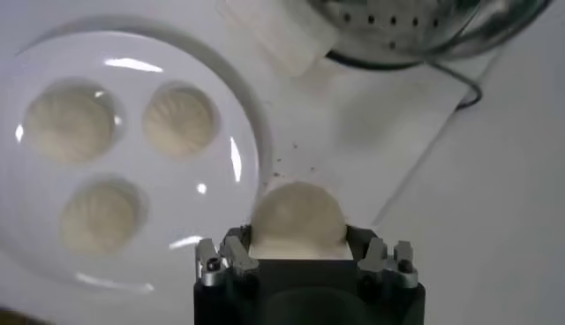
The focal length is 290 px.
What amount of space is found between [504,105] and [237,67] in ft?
1.467

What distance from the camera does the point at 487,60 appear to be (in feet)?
1.661

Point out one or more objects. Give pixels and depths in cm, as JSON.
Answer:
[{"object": "held baozi", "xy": [297, 221], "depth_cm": 22.3}]

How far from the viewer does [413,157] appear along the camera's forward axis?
506 mm

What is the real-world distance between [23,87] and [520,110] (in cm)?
71.2

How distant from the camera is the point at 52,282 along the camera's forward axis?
39.1 cm

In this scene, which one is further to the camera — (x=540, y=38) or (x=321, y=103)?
(x=540, y=38)

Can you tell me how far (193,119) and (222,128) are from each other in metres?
0.040

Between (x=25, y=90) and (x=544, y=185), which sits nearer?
(x=25, y=90)

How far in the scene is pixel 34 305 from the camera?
0.393 meters

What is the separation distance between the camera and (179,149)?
1.288 feet

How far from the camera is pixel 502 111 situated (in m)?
0.489

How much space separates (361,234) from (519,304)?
0.665 meters

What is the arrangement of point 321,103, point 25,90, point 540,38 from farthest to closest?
point 540,38
point 321,103
point 25,90

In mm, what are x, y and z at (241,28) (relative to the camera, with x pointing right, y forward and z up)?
(-58, 379, 177)

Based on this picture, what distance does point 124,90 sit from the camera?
1.166 ft

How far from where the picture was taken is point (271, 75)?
1.330 ft

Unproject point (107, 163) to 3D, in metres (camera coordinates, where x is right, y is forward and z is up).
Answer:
(-0.232, 0.372, 0.000)
